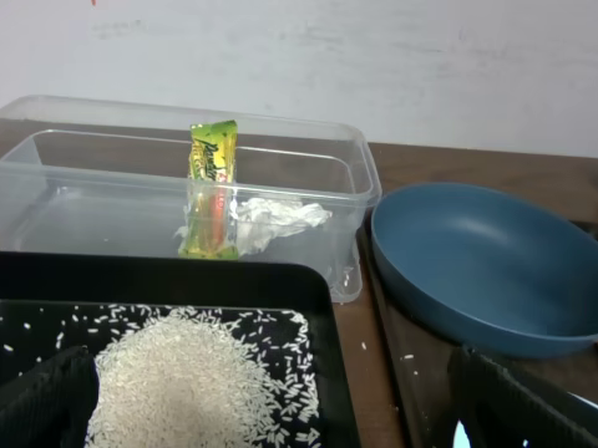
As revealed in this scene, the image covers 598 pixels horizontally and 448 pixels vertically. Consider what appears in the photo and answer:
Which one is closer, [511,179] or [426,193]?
[426,193]

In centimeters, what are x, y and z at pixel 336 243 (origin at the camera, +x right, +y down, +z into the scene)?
(2.8, 1.5, 30.8)

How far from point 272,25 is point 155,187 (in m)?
0.349

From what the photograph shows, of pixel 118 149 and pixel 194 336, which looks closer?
pixel 194 336

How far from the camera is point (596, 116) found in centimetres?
63.6

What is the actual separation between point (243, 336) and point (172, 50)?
41.6cm

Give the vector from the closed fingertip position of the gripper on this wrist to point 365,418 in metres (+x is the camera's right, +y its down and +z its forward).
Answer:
(0.049, 0.089, 0.163)

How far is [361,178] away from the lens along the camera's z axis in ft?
1.066

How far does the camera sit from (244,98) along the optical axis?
57.6 cm

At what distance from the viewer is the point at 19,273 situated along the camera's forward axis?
28.3 cm

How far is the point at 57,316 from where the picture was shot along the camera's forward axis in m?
0.286

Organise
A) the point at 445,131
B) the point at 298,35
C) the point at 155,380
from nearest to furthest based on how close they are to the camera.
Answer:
the point at 155,380 → the point at 298,35 → the point at 445,131

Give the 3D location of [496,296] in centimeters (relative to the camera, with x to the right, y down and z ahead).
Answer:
(17.3, 6.4, 36.6)

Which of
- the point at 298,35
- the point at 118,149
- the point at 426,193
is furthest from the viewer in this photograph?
the point at 298,35

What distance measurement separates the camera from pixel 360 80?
0.575 metres

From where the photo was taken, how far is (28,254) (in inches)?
10.99

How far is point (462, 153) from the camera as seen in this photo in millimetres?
634

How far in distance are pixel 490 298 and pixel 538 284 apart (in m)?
0.054

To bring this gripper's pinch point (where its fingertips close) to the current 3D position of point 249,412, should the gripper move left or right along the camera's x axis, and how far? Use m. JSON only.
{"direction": "left", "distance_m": 0.023}

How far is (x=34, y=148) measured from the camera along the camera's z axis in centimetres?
36.7

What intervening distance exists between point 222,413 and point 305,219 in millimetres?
139

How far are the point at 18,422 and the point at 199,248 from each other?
255 mm

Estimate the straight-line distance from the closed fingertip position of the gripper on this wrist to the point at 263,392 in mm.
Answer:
182

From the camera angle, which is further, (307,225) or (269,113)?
(269,113)

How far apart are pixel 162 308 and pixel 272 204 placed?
0.388ft

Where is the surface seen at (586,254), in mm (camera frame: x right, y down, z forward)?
(248, 27, 366)

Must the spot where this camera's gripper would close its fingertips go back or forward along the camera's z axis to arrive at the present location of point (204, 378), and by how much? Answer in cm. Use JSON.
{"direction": "forward", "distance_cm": 16.2}
